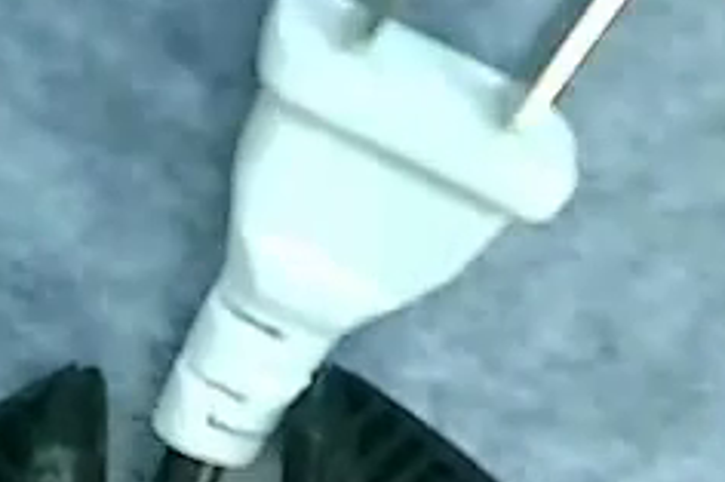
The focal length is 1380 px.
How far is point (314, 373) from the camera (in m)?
0.115
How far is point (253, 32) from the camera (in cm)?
10.4
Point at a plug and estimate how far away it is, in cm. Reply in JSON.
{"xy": [388, 155], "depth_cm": 9.8}
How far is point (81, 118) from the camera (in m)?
0.107
